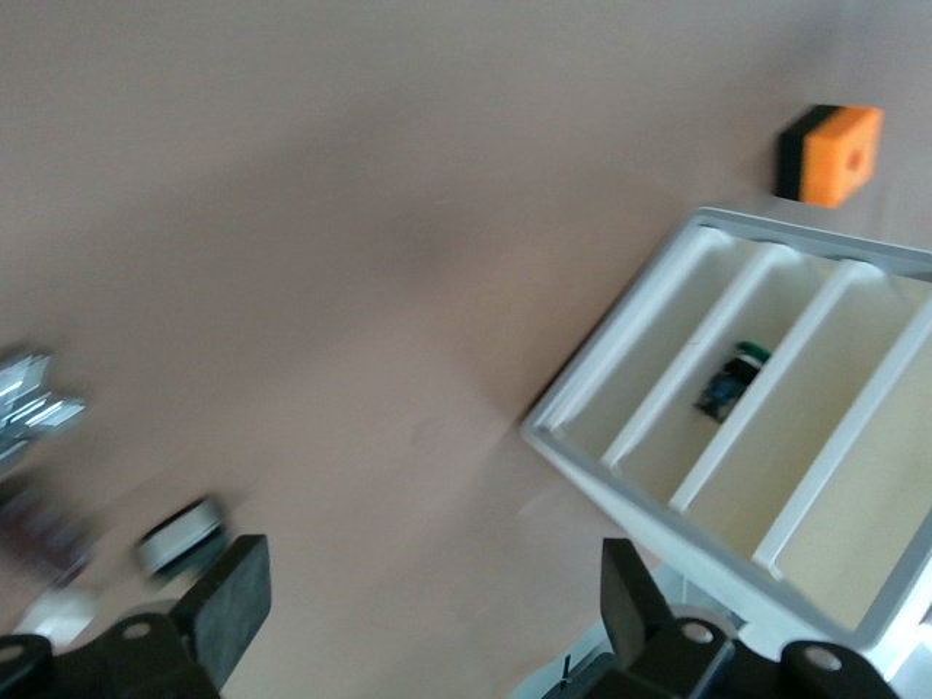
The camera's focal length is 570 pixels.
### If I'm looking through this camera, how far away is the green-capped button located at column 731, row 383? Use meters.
It's about 0.53 meters away.

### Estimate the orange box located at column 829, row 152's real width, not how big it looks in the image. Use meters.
Close to 0.11 meters.

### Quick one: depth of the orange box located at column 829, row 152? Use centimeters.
Maybe 56 centimeters.

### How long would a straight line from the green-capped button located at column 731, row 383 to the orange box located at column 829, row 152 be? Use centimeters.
I get 26 centimeters.

